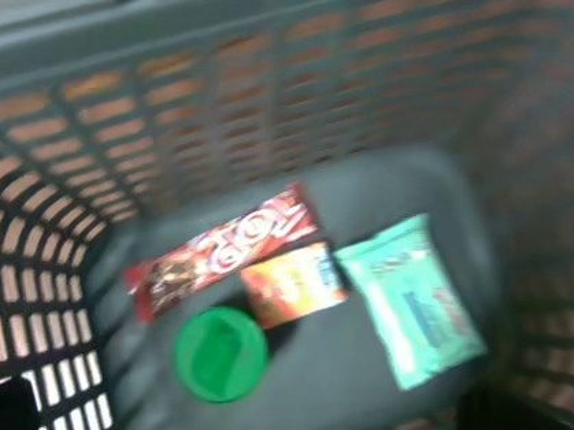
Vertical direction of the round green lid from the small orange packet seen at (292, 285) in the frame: down
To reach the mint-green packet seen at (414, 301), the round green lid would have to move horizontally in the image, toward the right.
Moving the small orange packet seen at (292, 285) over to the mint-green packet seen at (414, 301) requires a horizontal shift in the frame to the right.
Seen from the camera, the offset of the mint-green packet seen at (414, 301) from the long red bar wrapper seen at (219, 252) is 16 cm to the right, 4 cm down and 1 cm back.
